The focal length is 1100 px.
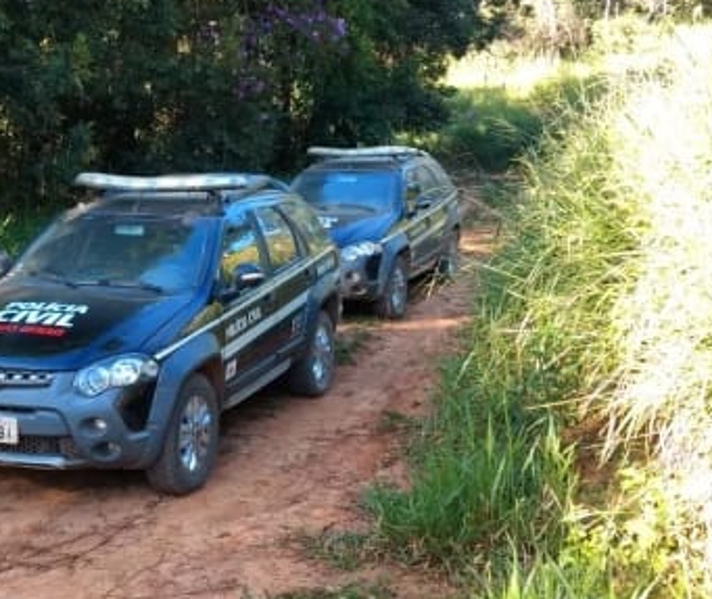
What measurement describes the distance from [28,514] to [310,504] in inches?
58.1

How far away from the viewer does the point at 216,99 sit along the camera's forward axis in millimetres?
12999

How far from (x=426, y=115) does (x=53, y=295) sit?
1426cm

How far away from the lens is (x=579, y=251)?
6.40 metres

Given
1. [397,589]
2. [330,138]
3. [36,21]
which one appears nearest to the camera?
[397,589]

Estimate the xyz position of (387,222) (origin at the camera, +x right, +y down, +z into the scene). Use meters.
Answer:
(0.30, -0.74, 10.56)

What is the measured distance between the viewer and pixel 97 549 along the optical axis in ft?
17.1

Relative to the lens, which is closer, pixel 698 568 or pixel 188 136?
pixel 698 568

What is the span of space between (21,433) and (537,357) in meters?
2.76

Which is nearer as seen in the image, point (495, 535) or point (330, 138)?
point (495, 535)

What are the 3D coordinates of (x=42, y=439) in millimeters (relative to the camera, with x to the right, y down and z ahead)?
(-1614, 722, 5568)

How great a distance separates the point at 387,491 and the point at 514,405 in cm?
81

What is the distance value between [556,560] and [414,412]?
2923 mm

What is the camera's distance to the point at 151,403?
18.5 ft

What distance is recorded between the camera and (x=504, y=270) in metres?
6.96

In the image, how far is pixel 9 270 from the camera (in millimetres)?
6902

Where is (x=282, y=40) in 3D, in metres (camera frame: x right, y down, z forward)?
(-0.97, -3.44, 14.50)

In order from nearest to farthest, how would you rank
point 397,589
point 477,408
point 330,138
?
point 397,589, point 477,408, point 330,138

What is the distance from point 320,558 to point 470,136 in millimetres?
17991

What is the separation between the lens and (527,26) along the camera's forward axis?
35690mm

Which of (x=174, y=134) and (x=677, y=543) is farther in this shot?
(x=174, y=134)

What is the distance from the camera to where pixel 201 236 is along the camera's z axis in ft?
21.9

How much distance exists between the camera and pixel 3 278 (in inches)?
267
